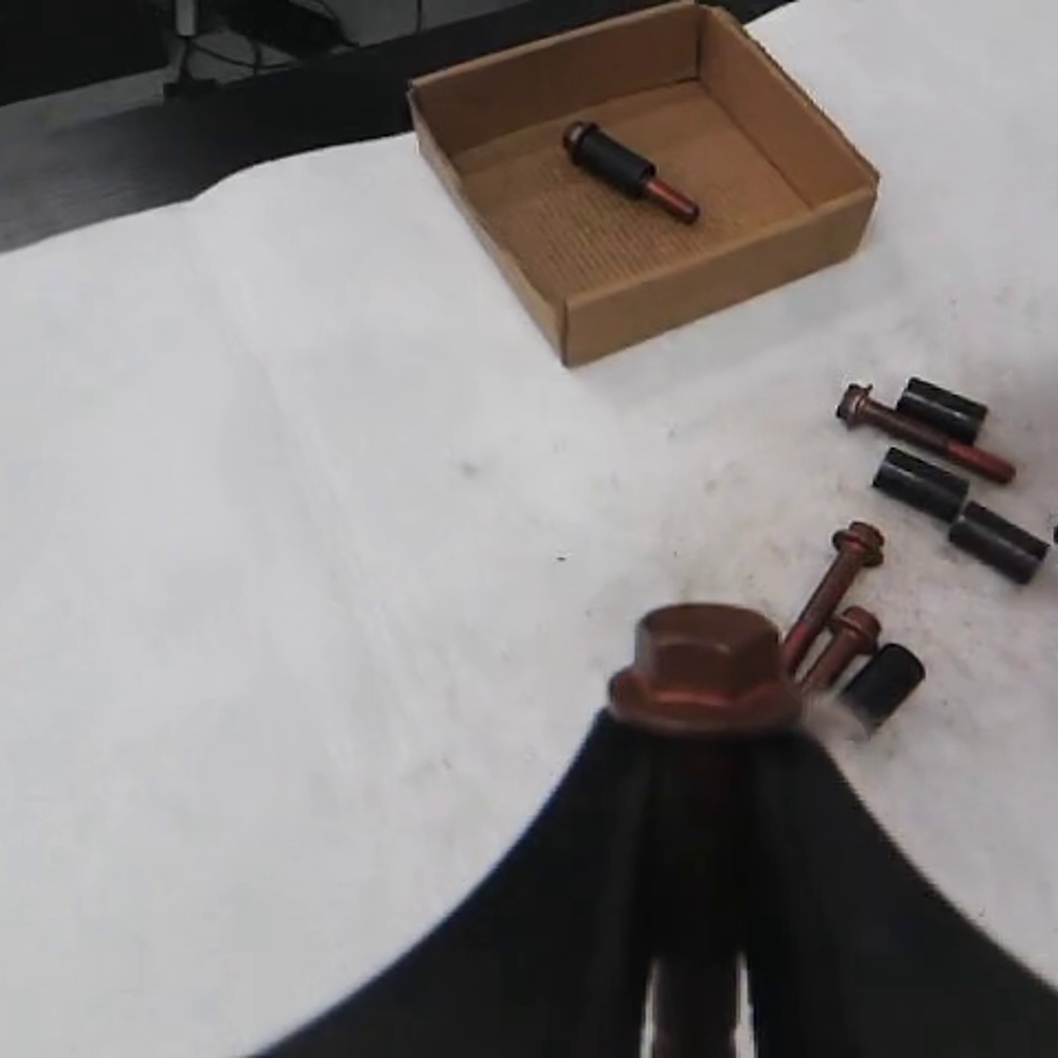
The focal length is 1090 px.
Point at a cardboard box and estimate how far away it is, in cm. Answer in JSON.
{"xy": [721, 274], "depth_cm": 45.7}
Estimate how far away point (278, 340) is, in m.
0.455
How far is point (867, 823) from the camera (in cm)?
9.2
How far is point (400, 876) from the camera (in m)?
0.338
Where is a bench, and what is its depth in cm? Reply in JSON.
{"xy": [305, 554], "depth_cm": 39.9}
